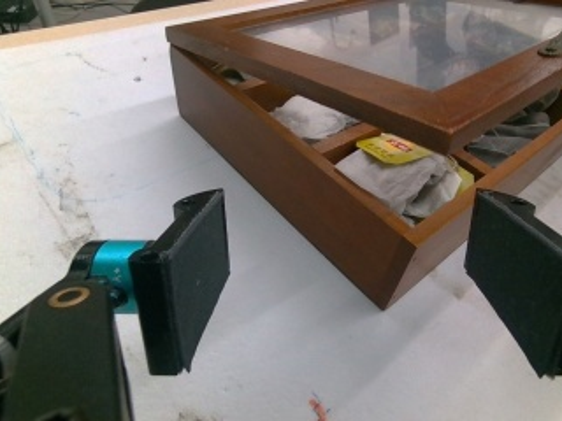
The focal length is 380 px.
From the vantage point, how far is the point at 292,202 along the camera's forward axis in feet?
0.66

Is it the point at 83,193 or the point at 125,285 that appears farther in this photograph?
the point at 83,193

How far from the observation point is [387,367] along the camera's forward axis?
0.524 ft

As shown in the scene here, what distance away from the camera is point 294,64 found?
18.0cm

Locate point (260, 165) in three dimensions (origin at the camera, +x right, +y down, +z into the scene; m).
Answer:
(-0.011, -0.025, 0.211)

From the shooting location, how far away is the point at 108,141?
25.4 centimetres

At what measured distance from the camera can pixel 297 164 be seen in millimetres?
180

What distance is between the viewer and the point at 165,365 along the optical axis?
80mm

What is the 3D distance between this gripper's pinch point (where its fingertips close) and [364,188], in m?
0.05

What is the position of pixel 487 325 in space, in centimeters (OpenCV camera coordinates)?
(9.9, 5.5, 17.5)

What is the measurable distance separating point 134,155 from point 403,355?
0.19 meters

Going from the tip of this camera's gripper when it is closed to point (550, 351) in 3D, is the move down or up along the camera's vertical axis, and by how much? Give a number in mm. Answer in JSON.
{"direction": "down", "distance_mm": 20}

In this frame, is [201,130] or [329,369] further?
[201,130]

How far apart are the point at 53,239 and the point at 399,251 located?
16.8cm

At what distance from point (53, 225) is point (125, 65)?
172mm

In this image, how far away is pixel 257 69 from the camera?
0.19m

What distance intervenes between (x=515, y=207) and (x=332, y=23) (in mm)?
211

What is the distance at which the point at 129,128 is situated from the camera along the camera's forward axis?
10.38 inches

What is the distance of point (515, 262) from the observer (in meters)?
0.08

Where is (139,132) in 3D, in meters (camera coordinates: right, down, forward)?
(-0.093, -0.052, 0.261)

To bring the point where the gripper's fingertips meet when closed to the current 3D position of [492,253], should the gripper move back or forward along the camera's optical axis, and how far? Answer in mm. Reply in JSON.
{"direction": "back", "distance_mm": 22}

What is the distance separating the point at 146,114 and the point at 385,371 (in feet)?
0.74

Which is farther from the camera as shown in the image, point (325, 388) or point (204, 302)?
point (325, 388)

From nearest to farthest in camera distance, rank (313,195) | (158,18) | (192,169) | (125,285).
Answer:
(125,285)
(313,195)
(192,169)
(158,18)

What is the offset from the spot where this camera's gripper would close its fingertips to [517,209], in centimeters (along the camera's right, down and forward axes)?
(3.6, -0.8, -2.7)

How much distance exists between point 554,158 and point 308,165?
0.631 ft

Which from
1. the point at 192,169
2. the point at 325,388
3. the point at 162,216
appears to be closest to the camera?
the point at 325,388
